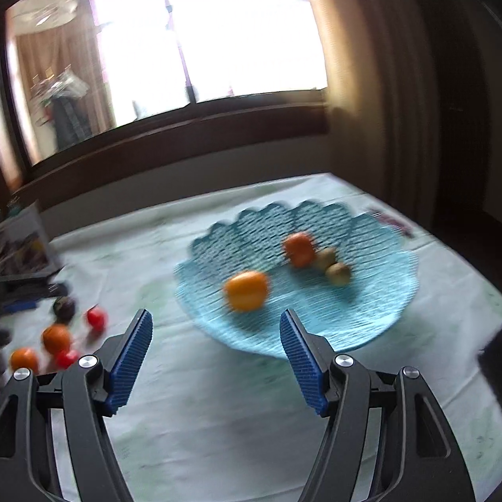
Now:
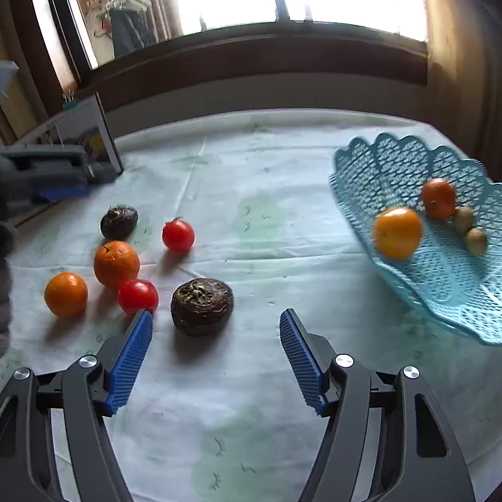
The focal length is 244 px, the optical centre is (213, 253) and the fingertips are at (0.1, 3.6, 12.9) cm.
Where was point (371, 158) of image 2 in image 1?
[233, 236]
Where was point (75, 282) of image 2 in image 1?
[30, 354]
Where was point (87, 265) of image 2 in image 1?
[37, 344]
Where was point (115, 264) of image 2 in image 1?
[56, 340]
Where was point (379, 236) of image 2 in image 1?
[227, 299]
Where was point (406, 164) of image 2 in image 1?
[269, 229]
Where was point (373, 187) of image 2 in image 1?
[236, 259]
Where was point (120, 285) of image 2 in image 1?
[60, 355]
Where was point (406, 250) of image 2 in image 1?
[252, 304]
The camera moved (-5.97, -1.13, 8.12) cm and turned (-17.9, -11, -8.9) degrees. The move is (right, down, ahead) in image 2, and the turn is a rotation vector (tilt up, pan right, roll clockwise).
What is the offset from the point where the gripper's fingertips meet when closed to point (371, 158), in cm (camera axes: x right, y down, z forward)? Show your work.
Match in image 1: (233, 236)
Lens distortion: too large to triangulate
Estimated depth ≈ 17.9 cm
Right of the camera ≈ 14.7 cm
Down from the camera ≈ -8.7 cm
Offset = (right, down, depth) - fingertips = (14.7, -8.7, 17.9) - (0.1, 3.6, 12.9) = (14.6, -12.3, 5.0) cm
Is that point where the fingertips would close? no
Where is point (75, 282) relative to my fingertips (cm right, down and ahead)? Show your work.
Match in image 1: (30, 354)
Lens distortion: too large to triangulate
Estimated depth ≈ 17.8 cm
Right of the camera ≈ -11.4 cm
Down from the camera ≈ 2.4 cm
Offset = (right, down, depth) - fingertips = (-11.4, 2.4, 17.8) - (0.1, 3.6, 12.9) = (-11.5, -1.2, 4.9) cm
Is that point where the fingertips would close? no
